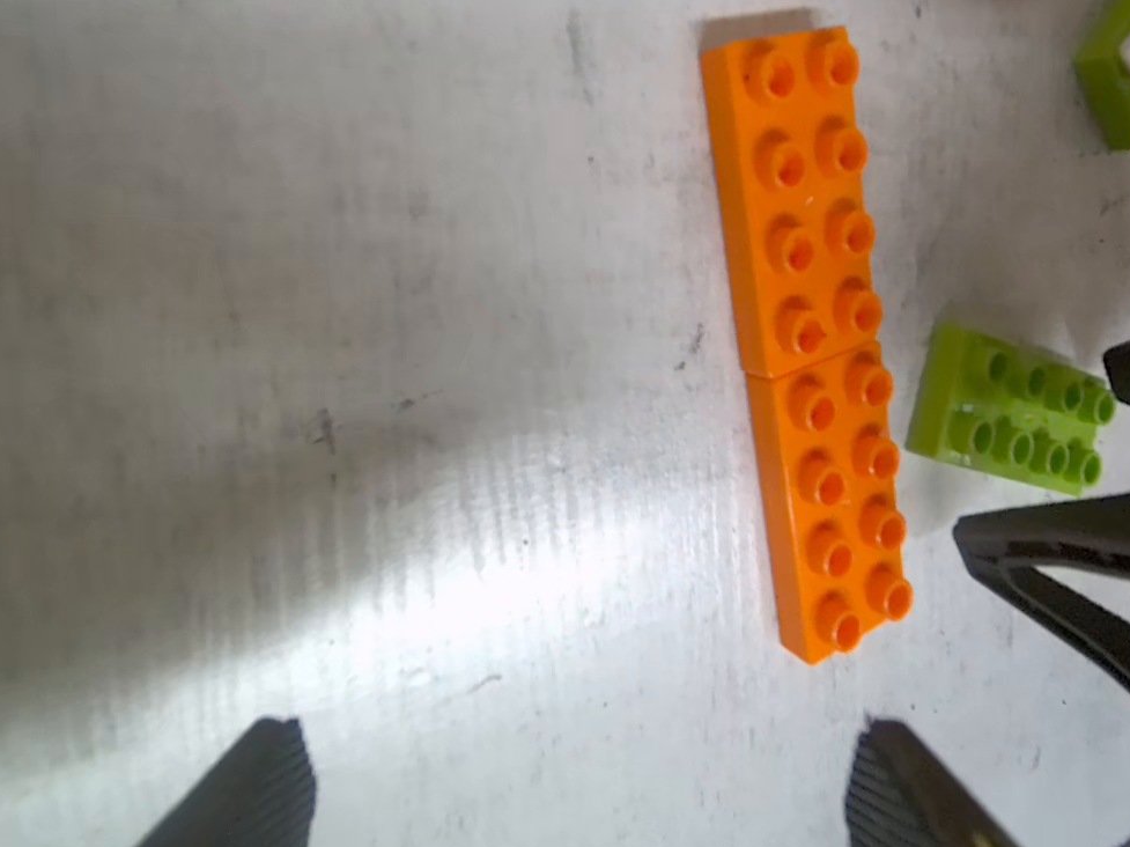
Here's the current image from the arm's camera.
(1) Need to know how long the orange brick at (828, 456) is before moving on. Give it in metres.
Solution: About 0.061 metres, I think.
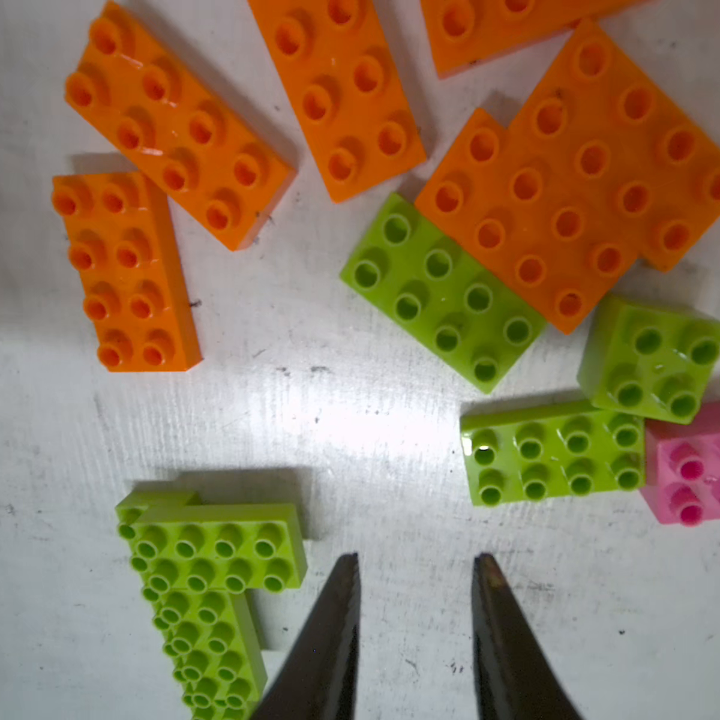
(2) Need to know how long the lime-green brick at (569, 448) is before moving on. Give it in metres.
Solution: About 0.060 metres, I think.
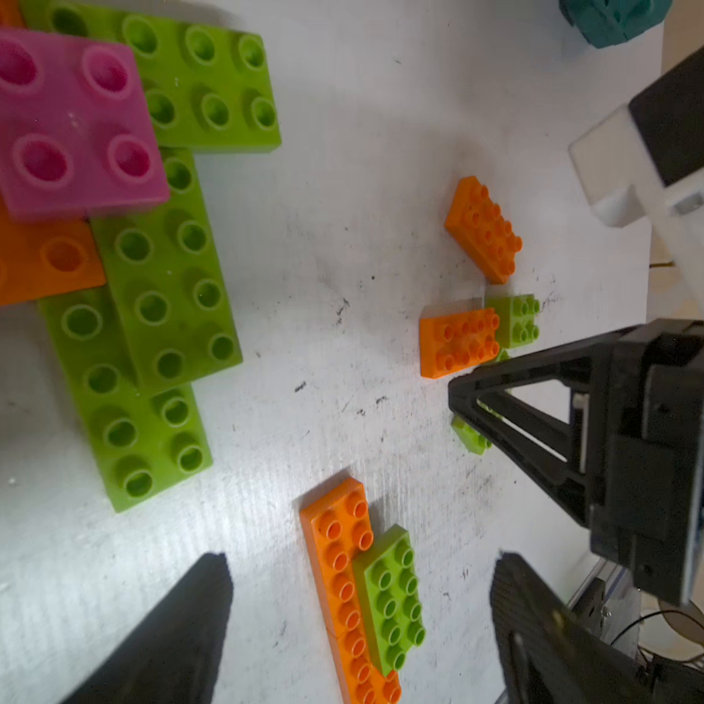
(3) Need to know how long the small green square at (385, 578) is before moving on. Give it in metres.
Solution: About 0.066 metres, I think.
